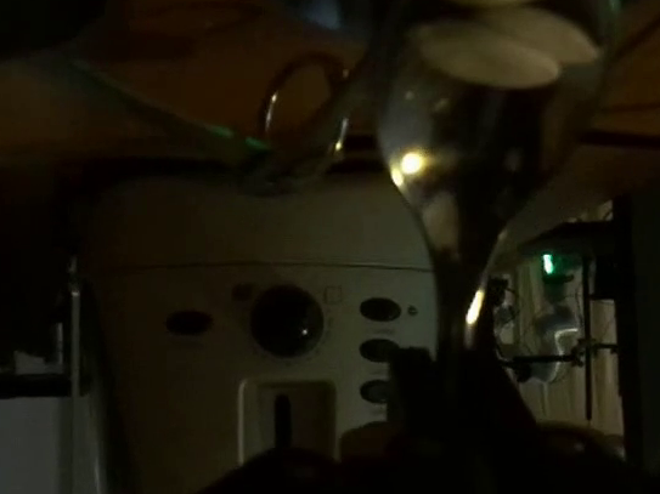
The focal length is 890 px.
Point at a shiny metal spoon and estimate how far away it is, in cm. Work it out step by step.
Pixel: (474, 138)
Opposite edges: (379, 122), (560, 165)
Size in the image = sqrt((560 - 379)**2 + (165 - 122)**2) = 186 px
True size ~ 2.9 cm
Depth = focal length * true size / size in the image = 890 * 2.9 / 186 = 13.9 cm
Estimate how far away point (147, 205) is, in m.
0.323
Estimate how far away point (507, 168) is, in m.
0.138
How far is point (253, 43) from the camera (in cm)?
21.8
